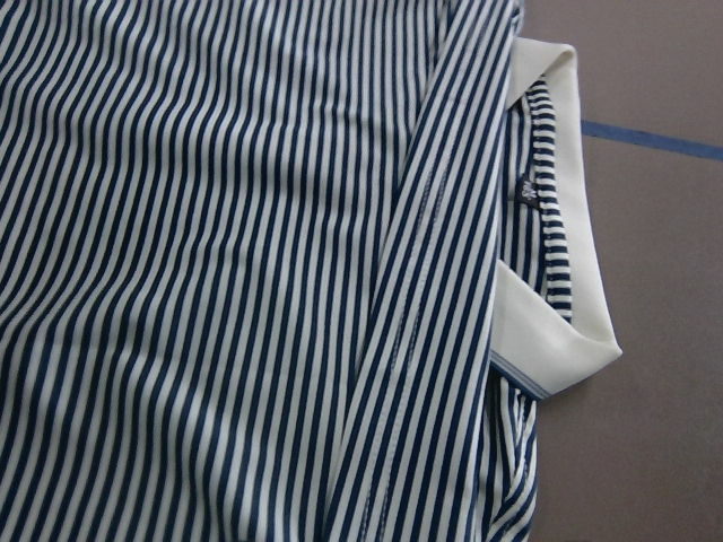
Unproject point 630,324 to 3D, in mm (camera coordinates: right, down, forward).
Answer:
(126, 26, 246)

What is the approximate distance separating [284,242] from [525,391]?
0.12m

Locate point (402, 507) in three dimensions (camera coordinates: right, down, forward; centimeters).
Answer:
(1.5, 9.0, 19.7)

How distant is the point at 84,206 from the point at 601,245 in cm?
24.5

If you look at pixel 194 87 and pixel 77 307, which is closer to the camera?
pixel 77 307

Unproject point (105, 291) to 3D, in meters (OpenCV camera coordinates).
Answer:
(-0.106, 0.009, 0.216)

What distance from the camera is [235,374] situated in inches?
8.28

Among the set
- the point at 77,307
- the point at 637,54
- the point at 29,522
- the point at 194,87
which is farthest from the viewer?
the point at 637,54

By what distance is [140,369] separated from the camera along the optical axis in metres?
0.20

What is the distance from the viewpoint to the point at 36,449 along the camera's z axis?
0.19 m

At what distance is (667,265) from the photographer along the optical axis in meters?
0.26

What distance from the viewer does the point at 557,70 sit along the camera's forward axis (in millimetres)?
287

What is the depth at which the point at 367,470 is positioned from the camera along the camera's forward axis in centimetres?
20.1

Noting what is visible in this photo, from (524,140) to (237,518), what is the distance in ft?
0.71

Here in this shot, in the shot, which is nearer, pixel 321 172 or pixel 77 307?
pixel 77 307

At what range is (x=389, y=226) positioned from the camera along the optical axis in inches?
9.62

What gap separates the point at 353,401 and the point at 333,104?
150 mm

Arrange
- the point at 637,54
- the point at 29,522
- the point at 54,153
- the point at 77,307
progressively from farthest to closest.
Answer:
the point at 637,54
the point at 54,153
the point at 77,307
the point at 29,522

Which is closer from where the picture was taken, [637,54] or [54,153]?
[54,153]

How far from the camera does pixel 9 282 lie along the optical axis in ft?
0.70

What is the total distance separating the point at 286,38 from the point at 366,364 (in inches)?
7.12

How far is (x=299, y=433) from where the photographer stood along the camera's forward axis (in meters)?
0.20

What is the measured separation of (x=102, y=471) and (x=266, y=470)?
0.06 metres
